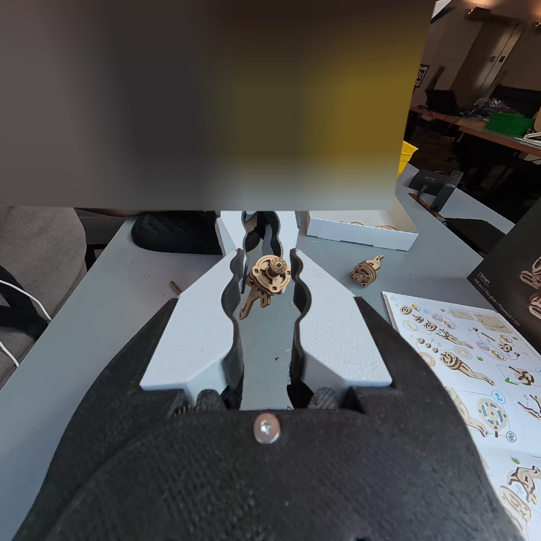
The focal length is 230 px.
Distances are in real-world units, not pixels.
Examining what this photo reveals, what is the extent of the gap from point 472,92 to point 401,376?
740.0cm

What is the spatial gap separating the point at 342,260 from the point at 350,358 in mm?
283

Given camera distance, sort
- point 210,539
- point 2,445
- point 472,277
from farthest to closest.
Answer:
point 472,277 > point 2,445 > point 210,539

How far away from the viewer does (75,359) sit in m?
0.198

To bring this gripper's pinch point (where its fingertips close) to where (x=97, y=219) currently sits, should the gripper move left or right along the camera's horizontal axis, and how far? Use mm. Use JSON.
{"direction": "left", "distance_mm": 381}

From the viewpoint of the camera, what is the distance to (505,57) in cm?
420.8

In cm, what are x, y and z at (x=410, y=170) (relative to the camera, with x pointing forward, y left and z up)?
(70.9, -43.8, 31.2)

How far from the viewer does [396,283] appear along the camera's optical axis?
12.22 inches

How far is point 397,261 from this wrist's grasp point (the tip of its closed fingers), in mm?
274

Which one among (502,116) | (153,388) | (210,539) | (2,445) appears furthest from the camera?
(502,116)

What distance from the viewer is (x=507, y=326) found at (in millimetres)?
263

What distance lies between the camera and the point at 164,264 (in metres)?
0.294

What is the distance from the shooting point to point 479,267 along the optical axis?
1.031 feet

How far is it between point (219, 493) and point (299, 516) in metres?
0.014

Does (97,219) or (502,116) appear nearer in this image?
(97,219)

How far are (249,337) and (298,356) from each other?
0.166 metres

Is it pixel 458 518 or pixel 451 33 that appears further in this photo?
pixel 451 33

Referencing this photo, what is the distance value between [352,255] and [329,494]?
1.095 feet

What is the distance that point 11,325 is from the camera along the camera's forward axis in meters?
0.189

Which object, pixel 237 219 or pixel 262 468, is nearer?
pixel 262 468

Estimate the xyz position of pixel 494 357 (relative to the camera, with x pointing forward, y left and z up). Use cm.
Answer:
(22.5, -22.3, -8.7)

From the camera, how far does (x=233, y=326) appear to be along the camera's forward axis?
8.1cm

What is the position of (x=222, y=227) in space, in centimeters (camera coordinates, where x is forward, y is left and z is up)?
(18.7, 3.9, 3.5)

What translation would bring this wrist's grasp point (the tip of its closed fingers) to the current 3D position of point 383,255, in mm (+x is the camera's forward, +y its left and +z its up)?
(202, -178, 11)

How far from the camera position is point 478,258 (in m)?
0.373

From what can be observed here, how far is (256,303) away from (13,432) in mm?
207

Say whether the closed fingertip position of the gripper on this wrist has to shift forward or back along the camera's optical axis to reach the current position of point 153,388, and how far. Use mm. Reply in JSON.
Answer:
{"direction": "back", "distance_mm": 91}
